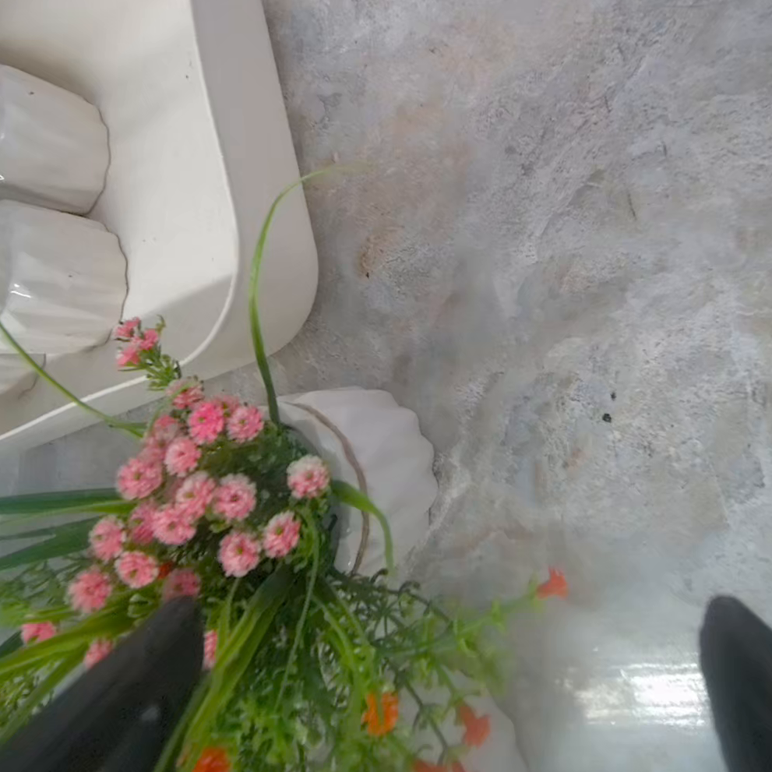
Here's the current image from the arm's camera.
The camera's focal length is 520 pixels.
What vertical offset, in the gripper frame, lies between the pot @ column 32, row 156 and the gripper's approach axis?
29 millimeters up

What forward distance along the gripper's axis separates the fingertips from the pot @ column 32, row 156?
282 millimeters

left or right to line up w/ the pot @ column 32, row 156?
left

